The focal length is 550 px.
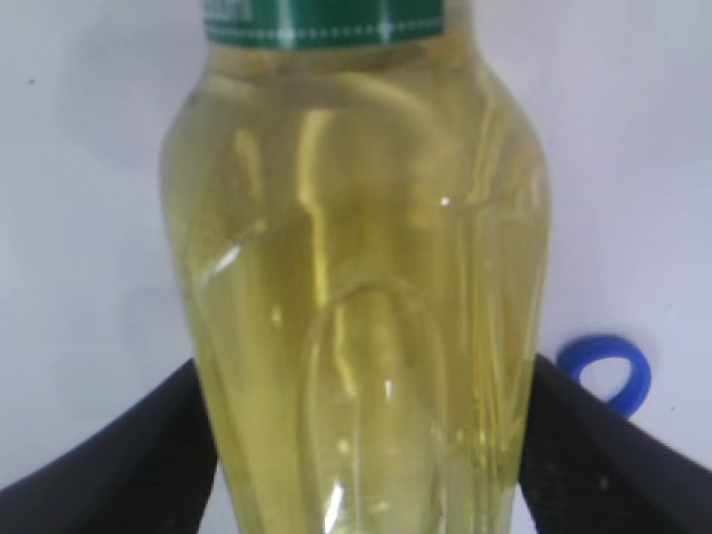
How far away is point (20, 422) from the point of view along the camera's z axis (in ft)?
0.512

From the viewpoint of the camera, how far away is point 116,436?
0.277 ft

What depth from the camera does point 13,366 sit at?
14.6 centimetres

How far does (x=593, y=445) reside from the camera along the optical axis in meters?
0.083

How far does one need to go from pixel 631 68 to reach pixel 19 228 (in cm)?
14.5

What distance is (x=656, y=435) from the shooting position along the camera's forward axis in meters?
0.190

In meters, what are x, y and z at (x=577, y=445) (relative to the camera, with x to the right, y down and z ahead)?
(0.035, 0.031, 0.088)

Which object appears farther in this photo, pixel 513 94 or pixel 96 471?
pixel 513 94

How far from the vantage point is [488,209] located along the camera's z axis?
135mm

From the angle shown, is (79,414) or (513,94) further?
(79,414)

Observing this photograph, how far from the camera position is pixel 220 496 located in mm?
180

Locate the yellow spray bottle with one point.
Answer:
(357, 256)

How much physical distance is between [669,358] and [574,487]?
10.3cm

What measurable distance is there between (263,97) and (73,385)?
0.096 metres

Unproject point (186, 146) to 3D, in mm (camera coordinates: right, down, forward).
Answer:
(-38, -23, 122)

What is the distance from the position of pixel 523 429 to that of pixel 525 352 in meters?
0.051

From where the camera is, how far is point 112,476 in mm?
74

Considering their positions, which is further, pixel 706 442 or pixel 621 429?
pixel 706 442
